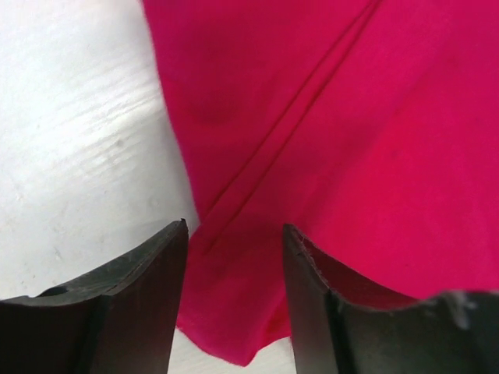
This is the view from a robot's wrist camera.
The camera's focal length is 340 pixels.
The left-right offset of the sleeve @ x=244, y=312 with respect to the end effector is 0.5 cm to the right.
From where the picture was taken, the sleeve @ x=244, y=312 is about 16.6 cm away.
